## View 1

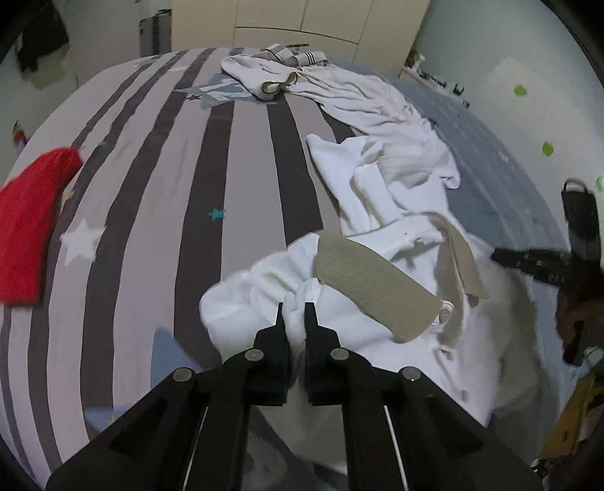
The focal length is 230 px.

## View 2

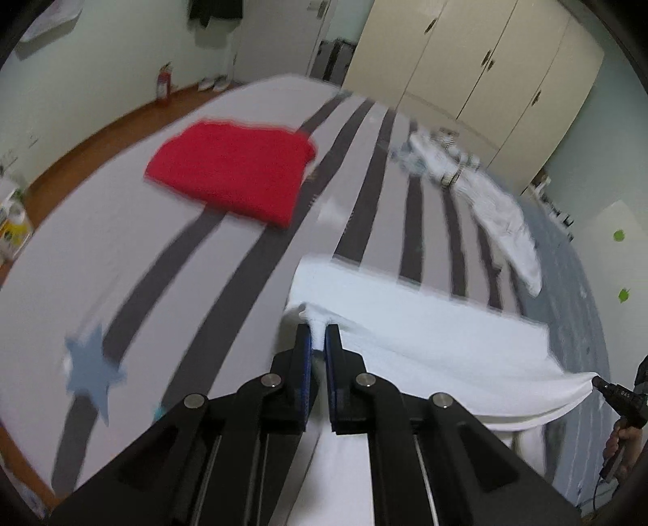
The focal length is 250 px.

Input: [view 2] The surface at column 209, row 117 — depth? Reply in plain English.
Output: The surface at column 209, row 117 sits about 48.8 cm away.
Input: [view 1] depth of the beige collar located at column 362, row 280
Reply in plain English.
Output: 14.0 cm or so.
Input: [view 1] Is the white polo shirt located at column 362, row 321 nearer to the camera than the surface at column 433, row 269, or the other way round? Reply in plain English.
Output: It's the white polo shirt located at column 362, row 321.
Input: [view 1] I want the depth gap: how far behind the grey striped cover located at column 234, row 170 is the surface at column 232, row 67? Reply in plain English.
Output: That's about 15.3 cm.
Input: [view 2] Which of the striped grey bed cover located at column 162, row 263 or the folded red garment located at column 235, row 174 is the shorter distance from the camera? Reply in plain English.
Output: That's the striped grey bed cover.
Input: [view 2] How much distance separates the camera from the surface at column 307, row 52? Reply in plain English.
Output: It's roughly 147.8 cm from the lens.
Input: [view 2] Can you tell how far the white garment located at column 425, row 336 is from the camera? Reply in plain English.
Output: The camera is 28.7 cm from the white garment located at column 425, row 336.
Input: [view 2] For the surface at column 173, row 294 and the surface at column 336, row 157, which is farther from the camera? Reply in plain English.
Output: I think the surface at column 336, row 157.
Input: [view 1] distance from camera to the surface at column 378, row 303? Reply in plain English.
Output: Maybe 13.9 cm.
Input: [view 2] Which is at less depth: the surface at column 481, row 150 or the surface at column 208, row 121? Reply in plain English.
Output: Closer: the surface at column 208, row 121
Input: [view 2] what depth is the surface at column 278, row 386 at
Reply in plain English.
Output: I'd estimate 7.5 cm.
